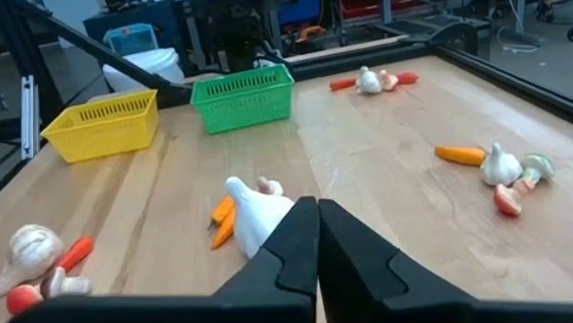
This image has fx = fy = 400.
To tow the toy mushroom seen at (538, 165) further from the centre of the photo, which side of it should the rope be tied to, left or right?

right

Judging by the camera image, is 'the gripper is not to the left of the white garlic seen at (502, 168)' true or false?

false

If the toy mushroom seen at (538, 165) were slid straight up to the top edge of the photo, would it still be in the left half?

no

